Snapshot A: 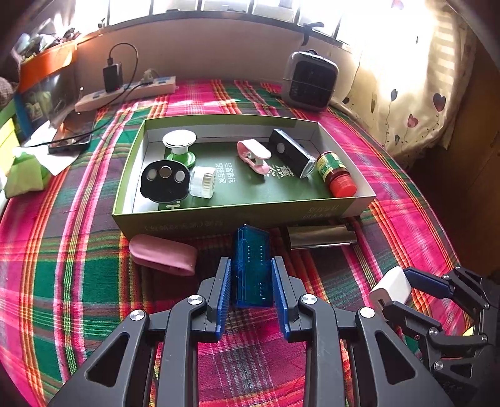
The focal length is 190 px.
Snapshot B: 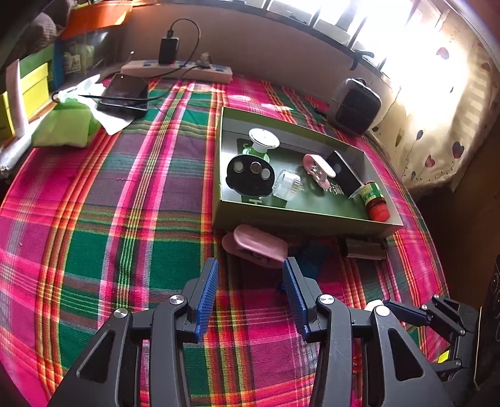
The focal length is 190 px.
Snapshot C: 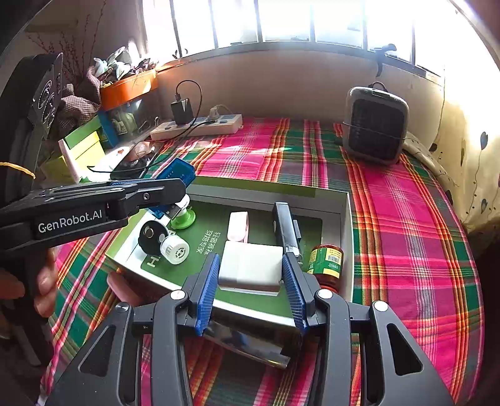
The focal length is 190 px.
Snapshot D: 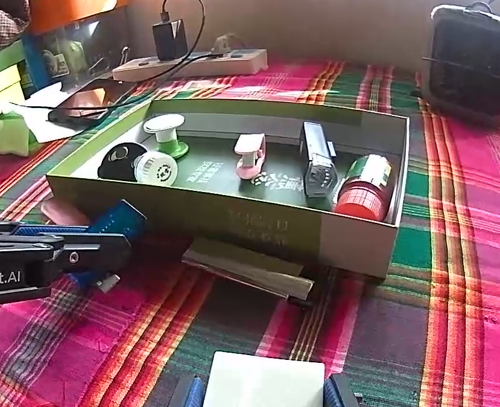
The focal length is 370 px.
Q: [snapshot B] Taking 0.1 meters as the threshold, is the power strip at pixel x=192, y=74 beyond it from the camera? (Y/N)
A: Y.
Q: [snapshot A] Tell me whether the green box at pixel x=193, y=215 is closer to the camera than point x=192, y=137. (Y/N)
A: Y.
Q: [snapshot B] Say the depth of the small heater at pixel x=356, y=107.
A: 0.348 meters.
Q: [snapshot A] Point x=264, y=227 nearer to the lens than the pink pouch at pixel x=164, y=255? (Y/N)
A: N.
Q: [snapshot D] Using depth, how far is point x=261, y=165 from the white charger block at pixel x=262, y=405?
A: 0.193 meters.
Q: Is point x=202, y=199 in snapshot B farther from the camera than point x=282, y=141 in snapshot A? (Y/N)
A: N.
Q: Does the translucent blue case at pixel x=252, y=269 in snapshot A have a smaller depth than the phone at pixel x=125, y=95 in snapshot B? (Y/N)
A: Y.
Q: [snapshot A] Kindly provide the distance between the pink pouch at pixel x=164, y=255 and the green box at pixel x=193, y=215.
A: 0.034 meters.
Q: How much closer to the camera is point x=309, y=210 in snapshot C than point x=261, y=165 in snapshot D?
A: 0.051 meters.
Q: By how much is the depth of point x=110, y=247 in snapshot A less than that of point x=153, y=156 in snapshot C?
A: 0.250 meters.
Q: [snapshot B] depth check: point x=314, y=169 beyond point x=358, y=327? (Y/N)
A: Y.
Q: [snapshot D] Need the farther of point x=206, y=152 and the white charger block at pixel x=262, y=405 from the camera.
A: Point x=206, y=152.
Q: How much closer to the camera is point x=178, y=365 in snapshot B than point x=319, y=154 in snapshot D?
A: 0.199 meters.
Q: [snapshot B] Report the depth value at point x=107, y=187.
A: 0.142 meters.
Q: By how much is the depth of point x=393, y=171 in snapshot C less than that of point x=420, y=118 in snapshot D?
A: 0.097 meters.
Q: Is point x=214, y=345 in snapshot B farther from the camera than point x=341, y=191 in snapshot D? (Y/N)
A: N.
